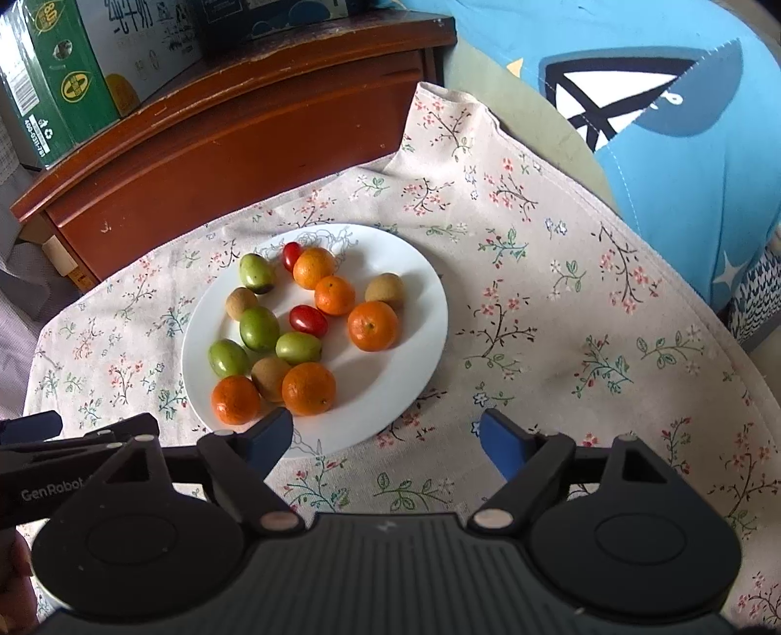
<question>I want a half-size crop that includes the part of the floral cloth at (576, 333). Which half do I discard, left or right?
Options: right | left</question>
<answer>left</answer>
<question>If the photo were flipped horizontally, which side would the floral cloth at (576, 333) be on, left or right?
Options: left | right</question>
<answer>left</answer>
